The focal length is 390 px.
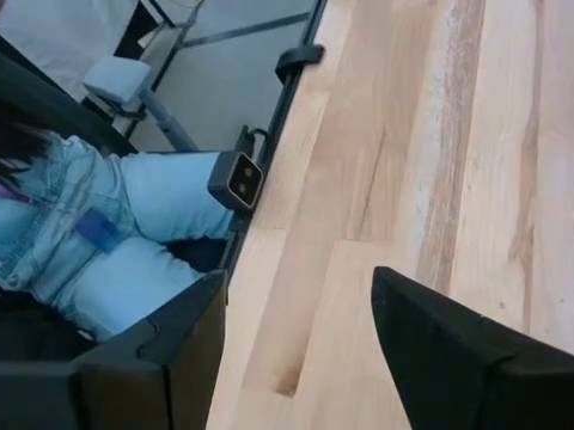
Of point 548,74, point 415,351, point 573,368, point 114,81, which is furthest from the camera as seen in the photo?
point 114,81

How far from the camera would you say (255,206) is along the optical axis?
386mm

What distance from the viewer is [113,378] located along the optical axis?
4.1cm

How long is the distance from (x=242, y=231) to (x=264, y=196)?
0.042 meters

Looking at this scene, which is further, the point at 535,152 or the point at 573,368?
the point at 535,152

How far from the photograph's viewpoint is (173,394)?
61 mm

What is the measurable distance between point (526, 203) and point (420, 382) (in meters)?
0.253

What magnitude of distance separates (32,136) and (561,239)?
2.431 ft

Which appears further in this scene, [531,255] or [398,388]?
[531,255]

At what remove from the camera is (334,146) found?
385mm

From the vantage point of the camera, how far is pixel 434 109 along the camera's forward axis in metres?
0.357

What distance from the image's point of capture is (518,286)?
263 mm

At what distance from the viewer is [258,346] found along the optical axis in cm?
31.5

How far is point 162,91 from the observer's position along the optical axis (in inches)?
84.02

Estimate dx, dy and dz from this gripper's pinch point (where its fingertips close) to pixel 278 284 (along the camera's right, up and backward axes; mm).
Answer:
(-11, -42, -226)

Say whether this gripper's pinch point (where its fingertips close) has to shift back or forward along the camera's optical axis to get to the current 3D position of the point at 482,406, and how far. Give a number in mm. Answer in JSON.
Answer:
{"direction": "back", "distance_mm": 47}

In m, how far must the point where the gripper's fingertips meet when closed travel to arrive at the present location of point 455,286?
0.206

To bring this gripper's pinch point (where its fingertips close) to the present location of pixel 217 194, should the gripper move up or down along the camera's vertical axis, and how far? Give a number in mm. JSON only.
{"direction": "up", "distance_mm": 39}

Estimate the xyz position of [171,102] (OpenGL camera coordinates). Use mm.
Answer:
(-624, 608, -2035)

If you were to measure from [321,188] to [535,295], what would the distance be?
0.184 metres

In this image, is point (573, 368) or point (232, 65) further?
point (232, 65)

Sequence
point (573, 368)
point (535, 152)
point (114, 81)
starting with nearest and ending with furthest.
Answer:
point (573, 368) → point (535, 152) → point (114, 81)

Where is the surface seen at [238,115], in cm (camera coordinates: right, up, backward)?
(-22.3, 45.1, -173.8)

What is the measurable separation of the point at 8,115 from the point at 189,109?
137.3 centimetres

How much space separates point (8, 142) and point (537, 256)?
0.722 m

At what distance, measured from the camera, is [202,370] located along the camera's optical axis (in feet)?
0.254

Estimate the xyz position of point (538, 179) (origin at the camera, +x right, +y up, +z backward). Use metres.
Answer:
(0.180, 0.025, -0.291)
